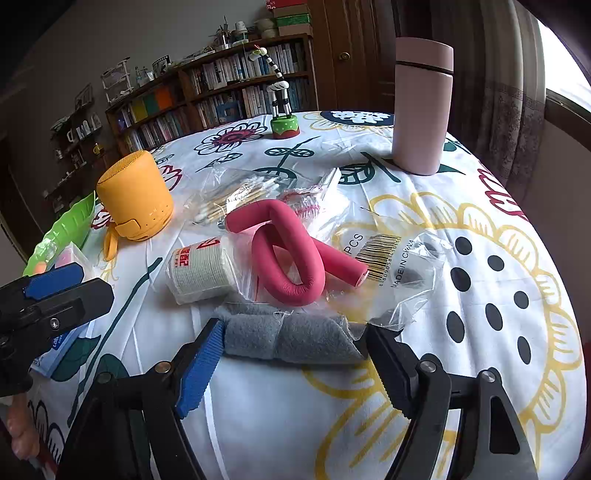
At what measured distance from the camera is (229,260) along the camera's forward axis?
12.5cm

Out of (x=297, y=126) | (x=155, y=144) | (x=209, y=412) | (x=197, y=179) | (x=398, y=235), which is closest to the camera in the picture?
(x=209, y=412)

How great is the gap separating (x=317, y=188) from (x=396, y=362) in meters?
0.157

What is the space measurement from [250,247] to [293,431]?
10.8cm

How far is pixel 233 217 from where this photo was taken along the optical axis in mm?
141

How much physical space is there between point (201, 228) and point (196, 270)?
0.089 meters

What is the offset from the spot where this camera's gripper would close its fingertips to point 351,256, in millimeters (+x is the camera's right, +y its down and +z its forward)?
(37, -39, 25)

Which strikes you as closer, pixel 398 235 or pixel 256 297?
pixel 256 297

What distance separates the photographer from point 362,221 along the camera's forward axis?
0.579 feet

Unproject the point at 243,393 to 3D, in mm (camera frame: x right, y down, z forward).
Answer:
(-29, 71, 104)

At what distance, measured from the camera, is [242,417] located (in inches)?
3.75

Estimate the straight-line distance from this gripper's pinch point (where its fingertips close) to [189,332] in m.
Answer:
0.072

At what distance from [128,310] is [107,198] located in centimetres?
10.9

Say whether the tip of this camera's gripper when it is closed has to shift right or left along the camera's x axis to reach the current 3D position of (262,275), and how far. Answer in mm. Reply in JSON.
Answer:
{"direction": "left", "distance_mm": 21}

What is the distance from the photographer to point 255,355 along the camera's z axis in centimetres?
11.0

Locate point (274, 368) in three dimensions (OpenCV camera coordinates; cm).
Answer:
(-1.2, 5.8, 11.2)

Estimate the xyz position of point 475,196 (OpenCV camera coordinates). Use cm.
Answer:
(19.5, -6.9, 18.4)

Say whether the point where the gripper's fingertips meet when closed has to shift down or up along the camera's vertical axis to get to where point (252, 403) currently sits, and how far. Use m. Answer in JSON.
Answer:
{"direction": "down", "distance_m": 0.038}

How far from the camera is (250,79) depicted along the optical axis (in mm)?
1040

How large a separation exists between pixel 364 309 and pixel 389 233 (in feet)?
0.222

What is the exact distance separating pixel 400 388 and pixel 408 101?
9.61 inches

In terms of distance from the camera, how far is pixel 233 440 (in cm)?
8.7

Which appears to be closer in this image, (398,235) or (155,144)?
(398,235)

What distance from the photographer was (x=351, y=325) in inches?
4.42

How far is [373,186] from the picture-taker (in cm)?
20.7

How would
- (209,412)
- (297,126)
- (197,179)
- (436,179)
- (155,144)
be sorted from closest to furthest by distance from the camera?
(209,412) → (436,179) → (197,179) → (297,126) → (155,144)

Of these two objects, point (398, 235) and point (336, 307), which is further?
point (398, 235)
